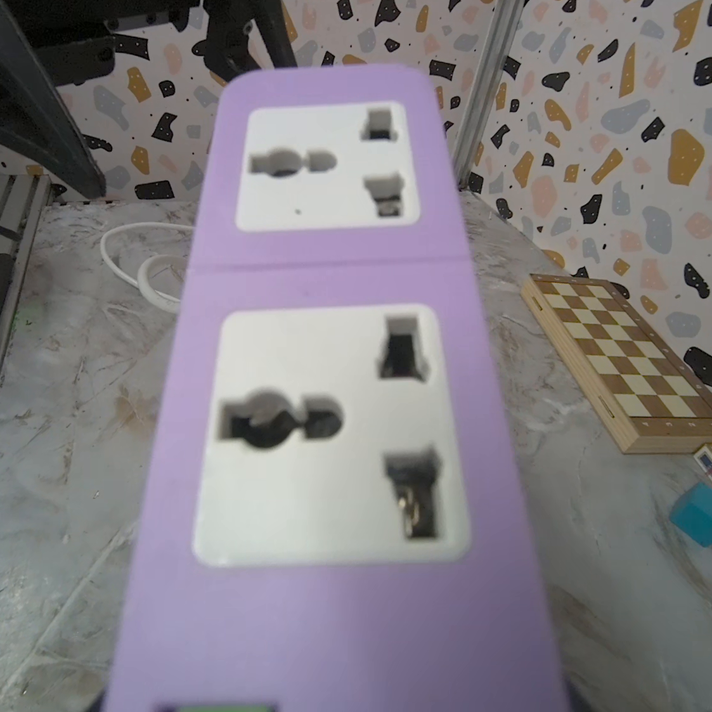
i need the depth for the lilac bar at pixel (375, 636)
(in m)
I'd say 0.044 m.
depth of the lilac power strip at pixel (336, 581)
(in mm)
The camera is 47 mm from the lilac power strip at pixel (336, 581).
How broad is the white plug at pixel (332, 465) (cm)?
3.2 cm or so.
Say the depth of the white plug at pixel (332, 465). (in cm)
Approximately 5.2 cm.
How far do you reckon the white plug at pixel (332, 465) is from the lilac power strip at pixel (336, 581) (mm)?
Somewhere around 12 mm.
